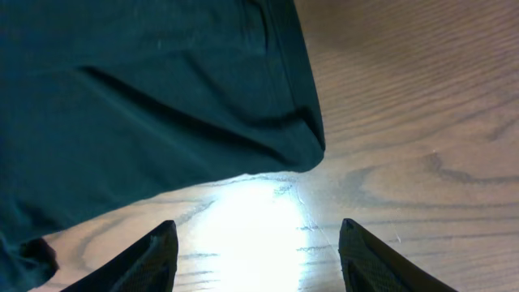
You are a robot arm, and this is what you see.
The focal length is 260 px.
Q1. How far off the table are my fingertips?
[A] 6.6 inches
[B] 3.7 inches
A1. A

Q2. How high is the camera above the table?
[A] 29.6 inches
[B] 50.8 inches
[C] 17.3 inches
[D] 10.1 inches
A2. D

